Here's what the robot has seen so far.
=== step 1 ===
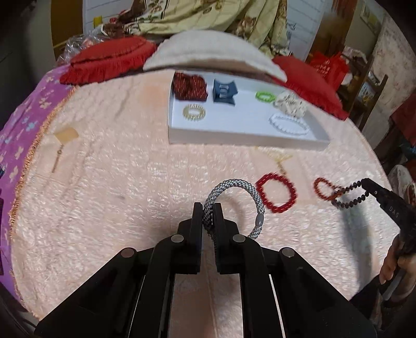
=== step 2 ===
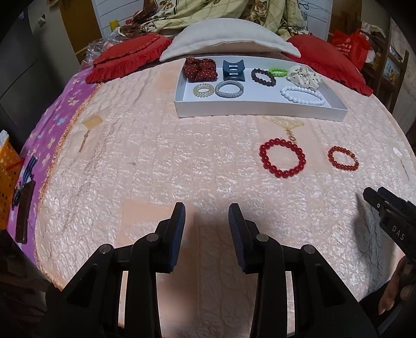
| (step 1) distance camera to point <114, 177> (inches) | 7.4 |
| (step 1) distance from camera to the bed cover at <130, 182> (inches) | 7.4 |
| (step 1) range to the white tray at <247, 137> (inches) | 9.4 |
